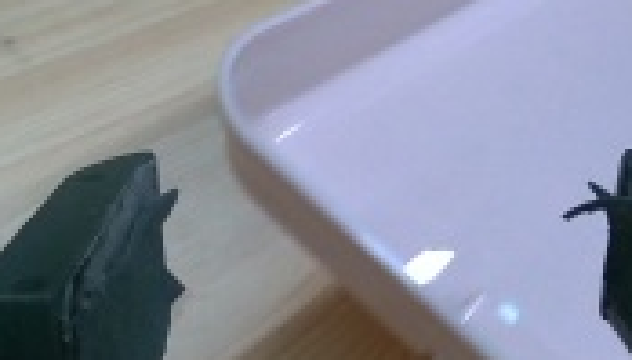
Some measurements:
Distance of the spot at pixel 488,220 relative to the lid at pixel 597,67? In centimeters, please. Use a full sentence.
A string stretched from the lid at pixel 597,67 to the spot at pixel 488,220 would measure 7.3 centimeters.
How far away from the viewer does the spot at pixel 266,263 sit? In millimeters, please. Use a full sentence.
From the lens, the spot at pixel 266,263 is about 258 millimeters away.
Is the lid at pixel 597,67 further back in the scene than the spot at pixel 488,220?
yes
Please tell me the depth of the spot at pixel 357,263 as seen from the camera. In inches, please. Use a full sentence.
In this image, the depth of the spot at pixel 357,263 is roughly 6.1 inches.
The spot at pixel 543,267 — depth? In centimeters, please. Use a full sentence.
The spot at pixel 543,267 lies at roughly 18.5 centimeters from the camera.
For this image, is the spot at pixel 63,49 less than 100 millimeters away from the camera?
no
